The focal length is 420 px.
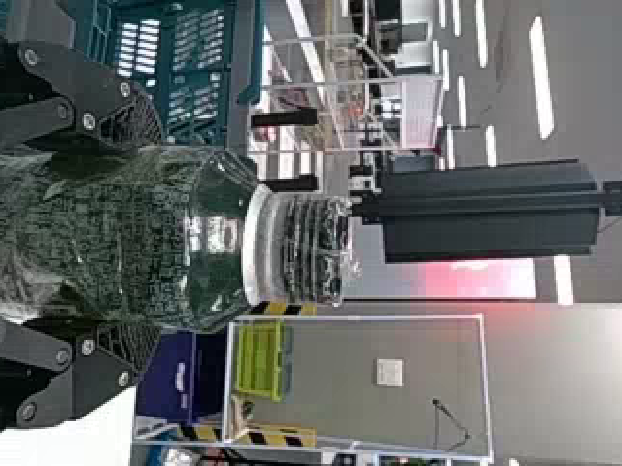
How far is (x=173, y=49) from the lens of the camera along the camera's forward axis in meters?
0.603

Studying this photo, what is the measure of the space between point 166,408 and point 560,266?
10.384 ft

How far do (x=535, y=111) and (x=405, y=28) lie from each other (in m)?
5.288

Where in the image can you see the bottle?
[111, 233]

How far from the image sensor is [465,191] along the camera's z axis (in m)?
1.409

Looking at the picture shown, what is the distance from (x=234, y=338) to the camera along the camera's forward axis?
6.183 ft

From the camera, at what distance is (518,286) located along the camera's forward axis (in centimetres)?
204.5

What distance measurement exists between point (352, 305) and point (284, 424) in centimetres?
68.1

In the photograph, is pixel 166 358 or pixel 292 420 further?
pixel 292 420

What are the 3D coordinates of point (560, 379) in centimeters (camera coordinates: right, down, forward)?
(112.5, 66.2, 188.0)

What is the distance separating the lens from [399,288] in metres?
2.171

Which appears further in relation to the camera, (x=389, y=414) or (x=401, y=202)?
(x=389, y=414)

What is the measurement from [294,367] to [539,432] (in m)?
1.158

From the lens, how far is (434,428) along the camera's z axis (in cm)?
194.5

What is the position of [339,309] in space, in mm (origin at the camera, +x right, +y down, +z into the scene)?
(145, 397, 2191)

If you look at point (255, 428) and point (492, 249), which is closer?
point (492, 249)

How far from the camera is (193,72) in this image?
0.588 m

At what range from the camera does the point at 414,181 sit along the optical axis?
150.5 cm
